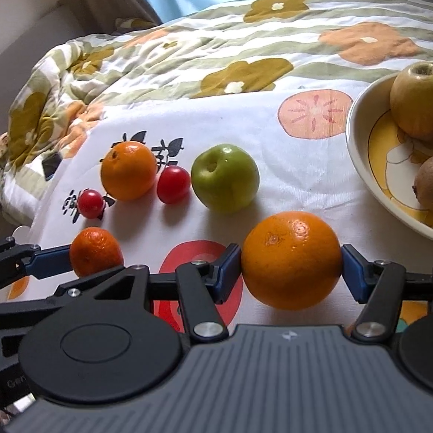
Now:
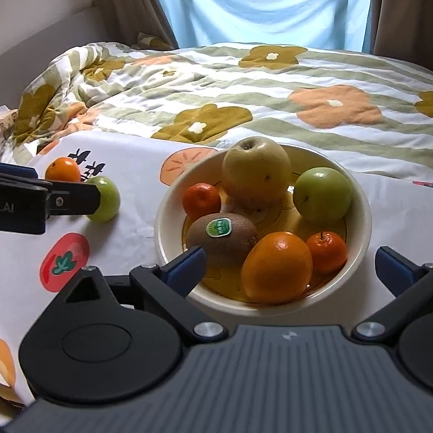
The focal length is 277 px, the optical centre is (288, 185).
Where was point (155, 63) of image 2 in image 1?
[149, 39]
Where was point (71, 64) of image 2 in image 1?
[57, 64]
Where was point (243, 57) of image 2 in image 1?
[246, 13]
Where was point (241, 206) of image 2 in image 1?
[419, 141]
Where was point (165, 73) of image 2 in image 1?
[165, 46]
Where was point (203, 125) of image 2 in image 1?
[241, 83]
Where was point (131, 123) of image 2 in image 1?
[148, 104]
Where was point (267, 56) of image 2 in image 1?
[273, 7]
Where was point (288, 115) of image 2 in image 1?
[330, 57]
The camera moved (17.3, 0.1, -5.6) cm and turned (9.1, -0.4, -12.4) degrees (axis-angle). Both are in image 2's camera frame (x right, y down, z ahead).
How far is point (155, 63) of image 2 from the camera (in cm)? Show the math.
Match in image 1: (149, 39)
Lens distortion: too large to triangulate
Depth by eye ≈ 107.3 cm
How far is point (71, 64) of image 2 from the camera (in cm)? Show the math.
Match in image 1: (57, 64)
Lens distortion: too large to triangulate
Depth by eye ≈ 83.6 cm
